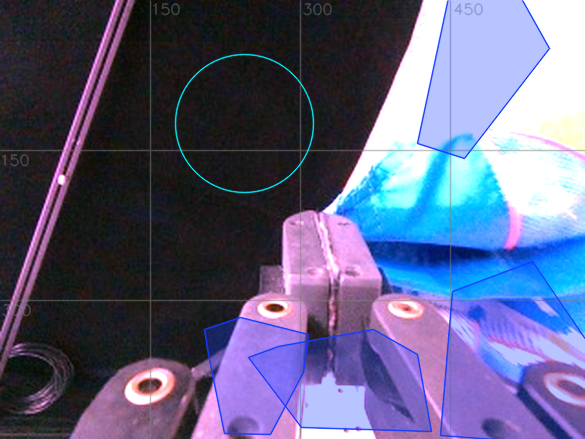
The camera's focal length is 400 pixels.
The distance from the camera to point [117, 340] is 1.29 metres.
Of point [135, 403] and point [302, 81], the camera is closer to point [135, 403].
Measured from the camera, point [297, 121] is 1.22 metres away.
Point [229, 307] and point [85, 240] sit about 0.52 metres from each other.
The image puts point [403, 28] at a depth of 1.22 metres.
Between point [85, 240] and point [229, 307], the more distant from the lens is point [229, 307].
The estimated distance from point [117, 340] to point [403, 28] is 1.35 metres.
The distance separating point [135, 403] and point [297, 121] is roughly 1.22 metres.
